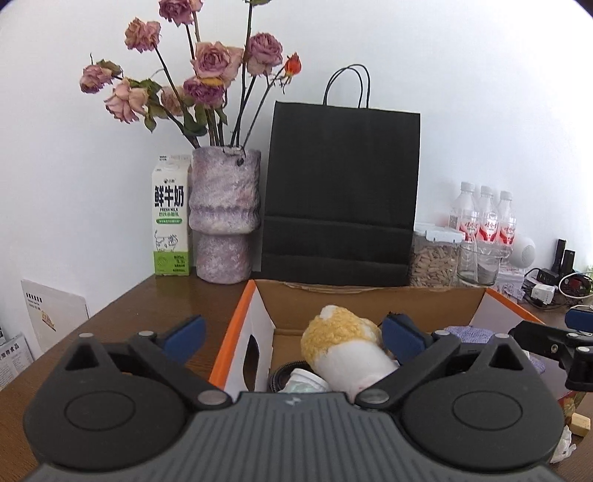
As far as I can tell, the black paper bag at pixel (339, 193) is 443 millimeters from the camera.
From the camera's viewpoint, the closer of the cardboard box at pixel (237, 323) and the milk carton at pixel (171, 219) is the cardboard box.
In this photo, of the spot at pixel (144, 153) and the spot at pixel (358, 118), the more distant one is the spot at pixel (144, 153).
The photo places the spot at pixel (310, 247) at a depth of 463 millimeters.
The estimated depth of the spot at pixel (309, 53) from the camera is 481 millimeters.
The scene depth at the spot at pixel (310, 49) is 478 millimeters.
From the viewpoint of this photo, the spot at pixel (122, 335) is 289 millimeters away.
